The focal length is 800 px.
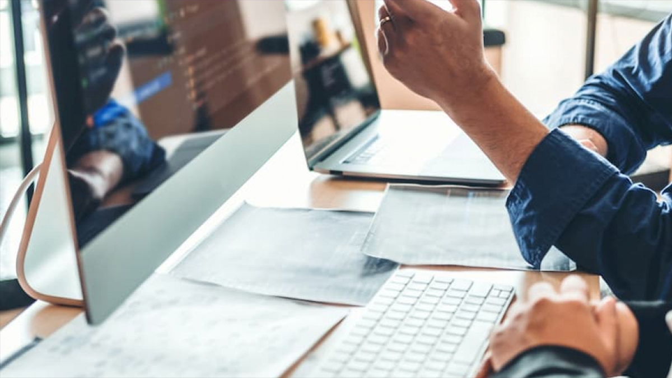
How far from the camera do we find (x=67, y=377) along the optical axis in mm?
700

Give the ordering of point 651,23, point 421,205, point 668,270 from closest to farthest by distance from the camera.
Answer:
1. point 668,270
2. point 421,205
3. point 651,23

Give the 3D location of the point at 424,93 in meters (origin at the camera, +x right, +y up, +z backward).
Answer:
(0.11, 0.12, -0.98)

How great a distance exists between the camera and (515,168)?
0.91 m

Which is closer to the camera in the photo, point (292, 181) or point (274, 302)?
point (274, 302)

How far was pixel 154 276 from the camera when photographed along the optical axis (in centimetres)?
90

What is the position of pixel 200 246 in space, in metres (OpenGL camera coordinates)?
(-0.16, -0.07, -0.97)

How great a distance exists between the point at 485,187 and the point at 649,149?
1.05ft

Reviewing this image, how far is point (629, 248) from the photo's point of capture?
899 mm

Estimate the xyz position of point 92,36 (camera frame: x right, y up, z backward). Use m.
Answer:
(-0.19, 0.12, -0.63)

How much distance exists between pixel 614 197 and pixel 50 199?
2.03 ft

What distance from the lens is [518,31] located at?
3434 mm

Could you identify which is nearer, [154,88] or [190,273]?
[154,88]

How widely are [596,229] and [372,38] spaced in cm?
76

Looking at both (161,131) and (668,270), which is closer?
(161,131)

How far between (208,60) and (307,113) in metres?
0.40

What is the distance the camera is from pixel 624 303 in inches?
29.9

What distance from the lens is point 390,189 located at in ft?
3.71

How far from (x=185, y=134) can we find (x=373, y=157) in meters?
0.51

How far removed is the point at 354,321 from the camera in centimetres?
77

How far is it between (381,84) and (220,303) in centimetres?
82

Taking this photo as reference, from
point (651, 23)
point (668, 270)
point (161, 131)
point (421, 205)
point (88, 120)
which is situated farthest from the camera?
point (651, 23)

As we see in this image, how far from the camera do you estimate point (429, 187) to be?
3.69 ft
